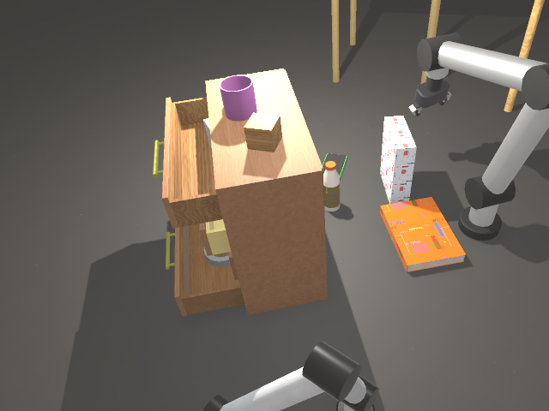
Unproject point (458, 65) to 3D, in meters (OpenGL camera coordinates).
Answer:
(0.460, 0.350, -1.111)

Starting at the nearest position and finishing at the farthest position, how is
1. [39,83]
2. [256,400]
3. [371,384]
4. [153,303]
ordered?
[256,400] < [371,384] < [153,303] < [39,83]

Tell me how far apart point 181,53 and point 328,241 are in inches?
59.88

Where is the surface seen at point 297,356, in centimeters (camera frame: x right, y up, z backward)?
(5.4, -35.9, -106.8)

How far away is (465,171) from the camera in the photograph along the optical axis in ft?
4.85

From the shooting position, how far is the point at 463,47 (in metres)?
1.11

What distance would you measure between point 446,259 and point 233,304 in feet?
1.90

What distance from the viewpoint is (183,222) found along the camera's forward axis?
37.32 inches

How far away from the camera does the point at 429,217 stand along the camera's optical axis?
4.288 ft

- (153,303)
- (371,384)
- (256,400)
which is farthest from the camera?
(153,303)

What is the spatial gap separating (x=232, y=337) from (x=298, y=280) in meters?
0.22

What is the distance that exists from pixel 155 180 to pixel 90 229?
0.28 m

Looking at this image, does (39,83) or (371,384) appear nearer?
(371,384)

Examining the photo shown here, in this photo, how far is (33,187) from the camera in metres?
1.66

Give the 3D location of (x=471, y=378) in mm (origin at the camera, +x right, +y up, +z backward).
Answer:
(437, -384, -984)

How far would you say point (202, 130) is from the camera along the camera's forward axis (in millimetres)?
1211

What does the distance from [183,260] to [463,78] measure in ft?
4.75

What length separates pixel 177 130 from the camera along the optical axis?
114.1 cm

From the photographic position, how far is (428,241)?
1239mm

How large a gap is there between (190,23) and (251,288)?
6.762 ft

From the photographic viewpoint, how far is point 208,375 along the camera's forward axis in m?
1.06

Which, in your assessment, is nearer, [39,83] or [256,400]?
[256,400]
